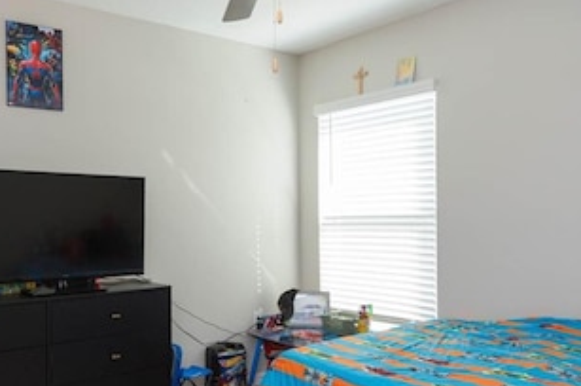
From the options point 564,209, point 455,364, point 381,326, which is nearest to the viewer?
point 455,364

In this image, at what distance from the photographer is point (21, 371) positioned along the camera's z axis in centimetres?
243

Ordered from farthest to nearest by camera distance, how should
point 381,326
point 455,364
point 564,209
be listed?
1. point 381,326
2. point 564,209
3. point 455,364

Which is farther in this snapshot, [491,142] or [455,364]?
[491,142]

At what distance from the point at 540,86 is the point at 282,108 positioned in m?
1.82

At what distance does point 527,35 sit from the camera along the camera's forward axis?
335cm

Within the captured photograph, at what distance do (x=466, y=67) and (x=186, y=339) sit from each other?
8.14 ft

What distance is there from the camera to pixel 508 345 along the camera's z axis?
8.66ft

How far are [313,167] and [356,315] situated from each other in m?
1.21

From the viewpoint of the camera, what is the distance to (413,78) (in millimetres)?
3814

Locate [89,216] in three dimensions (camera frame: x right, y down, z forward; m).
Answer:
(-1.12, 0.13, 2.91)

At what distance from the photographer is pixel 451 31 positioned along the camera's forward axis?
12.0 ft

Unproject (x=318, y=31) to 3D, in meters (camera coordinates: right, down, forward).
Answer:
(0.17, -1.13, 4.02)

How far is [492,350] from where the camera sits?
2.53m

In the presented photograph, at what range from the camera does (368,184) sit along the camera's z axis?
4090 mm

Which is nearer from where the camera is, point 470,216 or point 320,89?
point 470,216

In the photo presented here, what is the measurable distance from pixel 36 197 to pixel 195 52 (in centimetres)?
168

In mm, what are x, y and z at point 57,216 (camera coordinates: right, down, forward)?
(-1245, 125, 2762)

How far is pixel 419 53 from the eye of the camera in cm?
380

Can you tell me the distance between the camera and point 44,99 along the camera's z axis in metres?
3.07

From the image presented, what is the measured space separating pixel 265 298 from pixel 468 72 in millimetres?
2074

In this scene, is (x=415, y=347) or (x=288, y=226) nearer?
(x=415, y=347)

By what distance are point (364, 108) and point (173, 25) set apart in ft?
4.80
